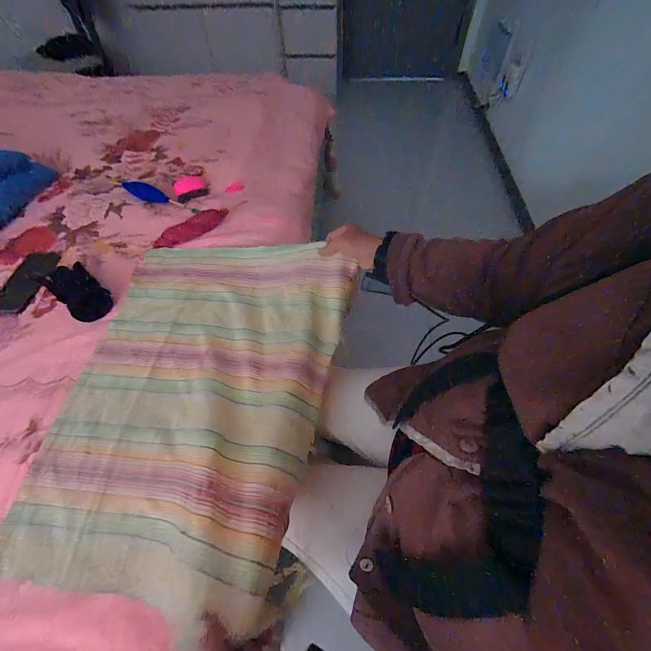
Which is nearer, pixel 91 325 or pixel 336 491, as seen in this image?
pixel 336 491

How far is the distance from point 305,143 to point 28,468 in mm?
1146

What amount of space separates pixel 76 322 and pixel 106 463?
31.2 cm

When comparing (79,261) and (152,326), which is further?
(79,261)

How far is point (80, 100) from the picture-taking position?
4.641ft

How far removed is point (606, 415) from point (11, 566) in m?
0.655

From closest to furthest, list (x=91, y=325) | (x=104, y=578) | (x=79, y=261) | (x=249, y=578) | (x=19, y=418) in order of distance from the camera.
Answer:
(x=249, y=578), (x=104, y=578), (x=19, y=418), (x=91, y=325), (x=79, y=261)

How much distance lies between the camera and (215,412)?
1.504ft

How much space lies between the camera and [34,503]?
1.396 ft

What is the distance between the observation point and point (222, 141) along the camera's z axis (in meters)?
1.149

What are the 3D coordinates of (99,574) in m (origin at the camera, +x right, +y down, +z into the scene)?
(-0.289, 0.318, 0.380)

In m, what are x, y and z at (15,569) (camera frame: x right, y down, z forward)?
(-0.403, 0.318, 0.386)

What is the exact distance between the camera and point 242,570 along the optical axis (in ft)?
0.995

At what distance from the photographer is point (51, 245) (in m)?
0.771

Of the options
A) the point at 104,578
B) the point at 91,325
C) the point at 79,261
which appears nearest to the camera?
the point at 104,578

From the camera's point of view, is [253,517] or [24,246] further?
[24,246]

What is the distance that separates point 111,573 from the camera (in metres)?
0.380

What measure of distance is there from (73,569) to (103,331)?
381 mm

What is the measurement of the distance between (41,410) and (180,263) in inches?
14.51

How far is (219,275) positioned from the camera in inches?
25.74

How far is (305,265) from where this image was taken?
0.578 m

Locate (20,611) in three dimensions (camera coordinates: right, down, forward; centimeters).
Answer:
(-37.7, 35.3, 36.6)

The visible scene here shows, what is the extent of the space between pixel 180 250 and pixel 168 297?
13.5 cm
